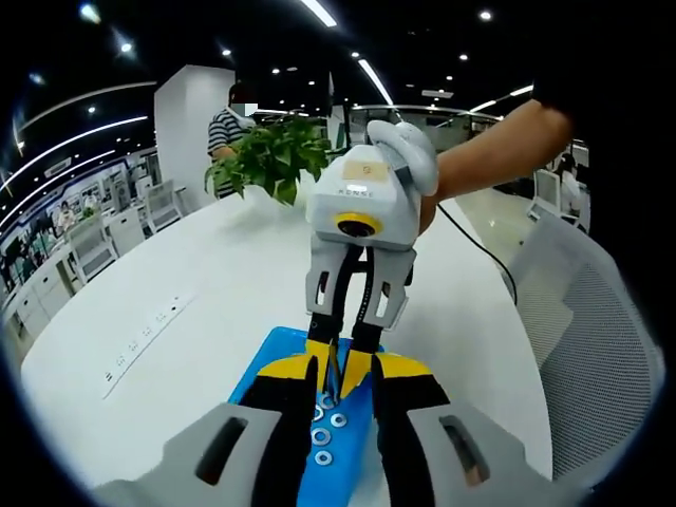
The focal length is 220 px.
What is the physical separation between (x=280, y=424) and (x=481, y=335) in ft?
0.981

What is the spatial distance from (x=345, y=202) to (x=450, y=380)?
0.228m

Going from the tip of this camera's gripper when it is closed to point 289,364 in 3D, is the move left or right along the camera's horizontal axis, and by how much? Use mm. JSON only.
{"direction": "left", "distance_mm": 27}

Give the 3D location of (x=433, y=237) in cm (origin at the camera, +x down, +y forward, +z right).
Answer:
(-4.6, 53.0, 22.9)

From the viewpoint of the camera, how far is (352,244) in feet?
0.589

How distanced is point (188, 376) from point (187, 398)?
36mm

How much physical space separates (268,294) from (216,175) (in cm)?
41.1

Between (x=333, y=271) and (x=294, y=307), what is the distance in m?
0.186

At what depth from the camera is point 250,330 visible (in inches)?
11.55

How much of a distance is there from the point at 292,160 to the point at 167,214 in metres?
2.403

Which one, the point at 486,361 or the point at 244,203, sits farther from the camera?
the point at 244,203

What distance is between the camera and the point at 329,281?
0.576 feet

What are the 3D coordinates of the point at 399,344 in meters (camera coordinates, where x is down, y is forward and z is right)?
(0.114, 0.262, 0.073)

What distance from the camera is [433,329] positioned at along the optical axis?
0.279m

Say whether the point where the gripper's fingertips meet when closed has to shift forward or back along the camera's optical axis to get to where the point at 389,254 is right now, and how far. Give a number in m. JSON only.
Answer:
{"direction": "forward", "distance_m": 0.054}

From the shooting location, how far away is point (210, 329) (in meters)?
0.291

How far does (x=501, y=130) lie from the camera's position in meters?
0.167

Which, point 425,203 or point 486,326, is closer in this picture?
point 425,203

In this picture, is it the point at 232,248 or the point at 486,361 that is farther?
the point at 232,248

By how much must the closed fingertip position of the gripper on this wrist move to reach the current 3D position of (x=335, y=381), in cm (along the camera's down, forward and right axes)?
(4.3, 4.3, -0.9)

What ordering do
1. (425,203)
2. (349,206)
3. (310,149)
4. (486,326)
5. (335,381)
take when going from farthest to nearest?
(310,149) > (486,326) > (425,203) > (335,381) > (349,206)

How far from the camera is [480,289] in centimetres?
33.8

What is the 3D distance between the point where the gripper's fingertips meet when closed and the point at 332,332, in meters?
0.051

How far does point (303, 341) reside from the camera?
227 millimetres

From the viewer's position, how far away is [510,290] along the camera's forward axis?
329 millimetres

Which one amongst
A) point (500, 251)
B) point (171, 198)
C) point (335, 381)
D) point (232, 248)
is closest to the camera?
point (335, 381)

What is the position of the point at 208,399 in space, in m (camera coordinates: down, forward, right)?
(0.170, 0.186, -0.158)
